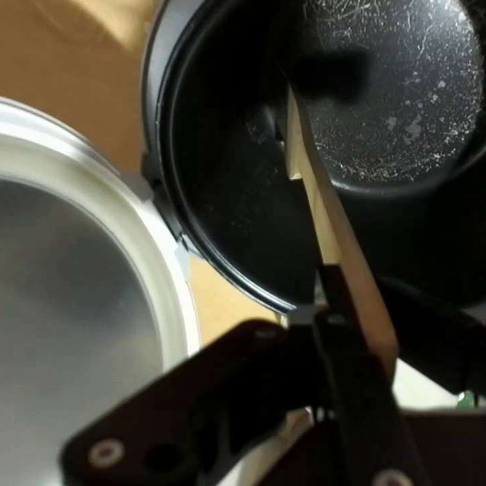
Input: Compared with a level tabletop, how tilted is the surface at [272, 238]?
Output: about 88°
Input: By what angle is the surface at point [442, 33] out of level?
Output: about 4°
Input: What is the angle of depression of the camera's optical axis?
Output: about 49°
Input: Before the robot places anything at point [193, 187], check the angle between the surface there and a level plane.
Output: about 82°
